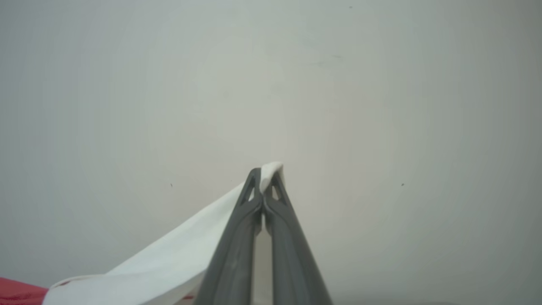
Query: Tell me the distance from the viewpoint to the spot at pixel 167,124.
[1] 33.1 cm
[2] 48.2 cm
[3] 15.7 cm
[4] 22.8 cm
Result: [2]
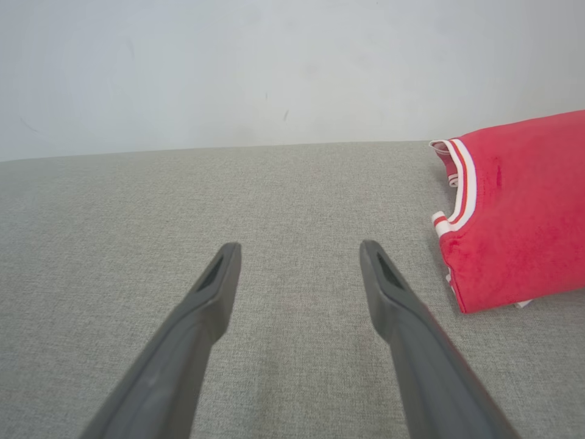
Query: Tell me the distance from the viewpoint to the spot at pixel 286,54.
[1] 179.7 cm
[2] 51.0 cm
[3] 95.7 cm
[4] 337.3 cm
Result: [2]
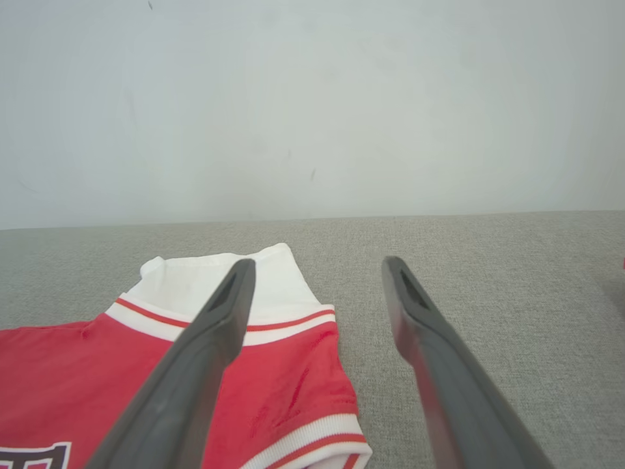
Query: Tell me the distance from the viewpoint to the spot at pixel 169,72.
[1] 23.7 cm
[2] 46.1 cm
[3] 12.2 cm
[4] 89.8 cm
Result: [2]
